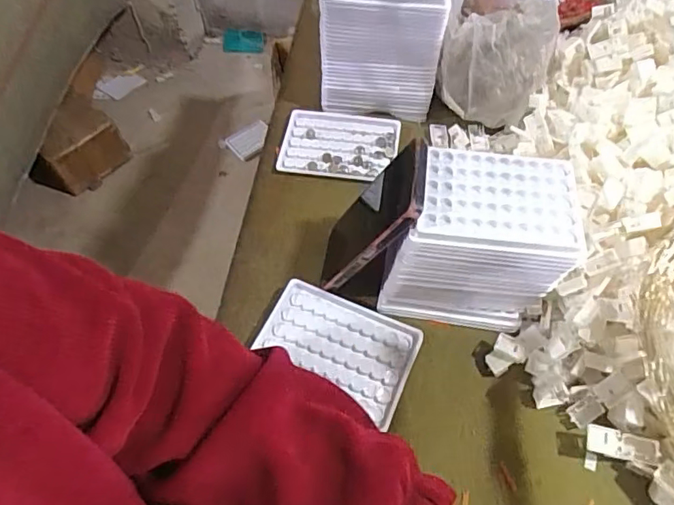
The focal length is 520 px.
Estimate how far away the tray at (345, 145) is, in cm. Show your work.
Endpoints: (282, 139), (397, 152)
Real span ~ 13.3 cm
Span in pixels = sqrt((397 - 282)**2 + (152 - 139)**2) = 116 px
Distance from the camera = focal length * real span / span in pixels = 520 * 13.3 / 116 = 59.6 cm
